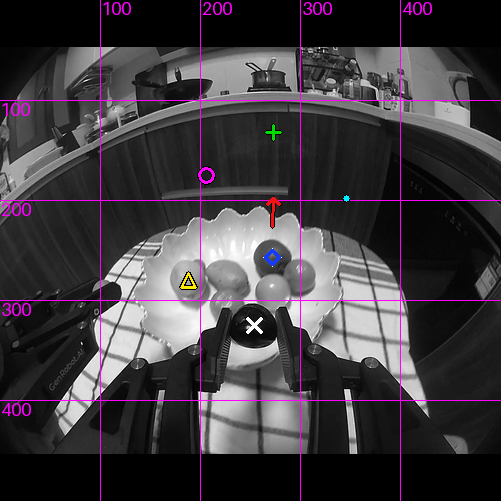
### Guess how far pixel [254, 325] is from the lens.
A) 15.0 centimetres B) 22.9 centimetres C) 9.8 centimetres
C

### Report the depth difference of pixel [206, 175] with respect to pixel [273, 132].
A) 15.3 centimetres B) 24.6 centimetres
A

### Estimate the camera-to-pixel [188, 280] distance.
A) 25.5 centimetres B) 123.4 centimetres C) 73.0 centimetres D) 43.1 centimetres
A

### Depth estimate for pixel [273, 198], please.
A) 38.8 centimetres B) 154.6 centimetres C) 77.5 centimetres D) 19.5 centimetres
C

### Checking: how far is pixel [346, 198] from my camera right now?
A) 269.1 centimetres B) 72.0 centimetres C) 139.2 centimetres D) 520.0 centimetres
B

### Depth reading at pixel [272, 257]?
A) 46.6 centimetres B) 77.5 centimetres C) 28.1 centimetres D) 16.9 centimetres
C

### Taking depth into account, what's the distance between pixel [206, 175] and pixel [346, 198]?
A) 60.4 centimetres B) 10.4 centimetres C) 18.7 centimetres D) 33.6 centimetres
A

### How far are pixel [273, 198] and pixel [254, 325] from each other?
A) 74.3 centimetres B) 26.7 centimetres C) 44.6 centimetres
A

